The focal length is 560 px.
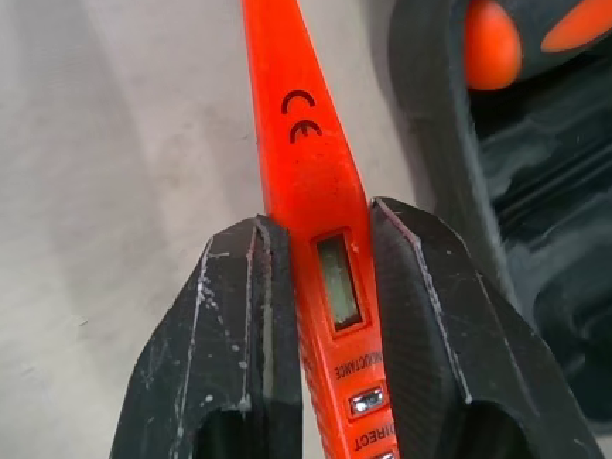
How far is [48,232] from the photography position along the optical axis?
11.3 cm

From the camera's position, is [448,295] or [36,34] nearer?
[448,295]

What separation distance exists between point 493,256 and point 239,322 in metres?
0.09

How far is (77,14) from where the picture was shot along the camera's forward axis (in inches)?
4.28

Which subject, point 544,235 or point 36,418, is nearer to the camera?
point 36,418

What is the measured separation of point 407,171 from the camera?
15.5 centimetres

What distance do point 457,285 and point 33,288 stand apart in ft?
0.29

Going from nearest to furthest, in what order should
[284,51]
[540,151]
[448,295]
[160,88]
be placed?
[448,295]
[284,51]
[160,88]
[540,151]

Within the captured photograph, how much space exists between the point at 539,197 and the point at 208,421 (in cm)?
12.0

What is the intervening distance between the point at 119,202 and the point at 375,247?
2.22 inches

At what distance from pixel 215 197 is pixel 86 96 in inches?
1.37

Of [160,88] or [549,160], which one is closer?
[160,88]

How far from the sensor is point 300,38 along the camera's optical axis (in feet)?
0.31

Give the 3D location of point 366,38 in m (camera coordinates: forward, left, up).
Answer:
(0.143, -0.016, 0.049)

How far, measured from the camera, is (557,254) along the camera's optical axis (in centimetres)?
15.2

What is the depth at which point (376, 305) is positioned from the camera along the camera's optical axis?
0.10 m

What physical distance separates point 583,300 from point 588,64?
68 mm

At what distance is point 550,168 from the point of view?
14.8cm

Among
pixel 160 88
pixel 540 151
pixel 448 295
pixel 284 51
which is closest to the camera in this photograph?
pixel 448 295

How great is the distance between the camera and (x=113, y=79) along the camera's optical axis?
4.48 inches

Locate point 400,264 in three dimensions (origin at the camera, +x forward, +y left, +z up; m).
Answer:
(0.080, -0.013, -0.005)

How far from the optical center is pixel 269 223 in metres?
0.09

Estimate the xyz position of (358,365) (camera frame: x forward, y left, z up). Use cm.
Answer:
(10.5, -0.9, -2.5)
